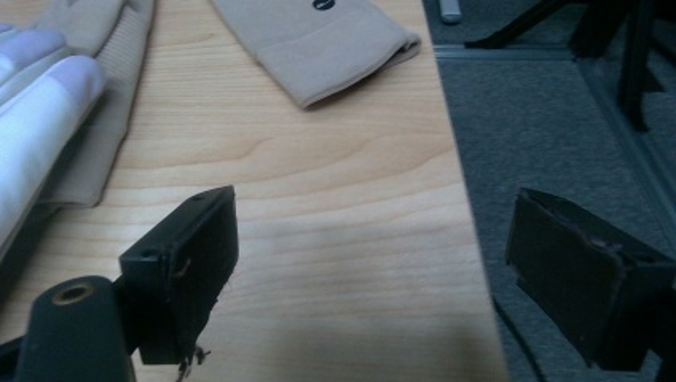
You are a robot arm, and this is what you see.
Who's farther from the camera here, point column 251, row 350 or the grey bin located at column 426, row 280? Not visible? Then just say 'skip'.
skip

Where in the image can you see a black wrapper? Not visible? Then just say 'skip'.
skip

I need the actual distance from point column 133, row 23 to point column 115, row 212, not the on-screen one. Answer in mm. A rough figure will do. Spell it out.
One hundred thirty-nine millimetres.

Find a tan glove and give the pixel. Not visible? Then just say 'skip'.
column 107, row 96

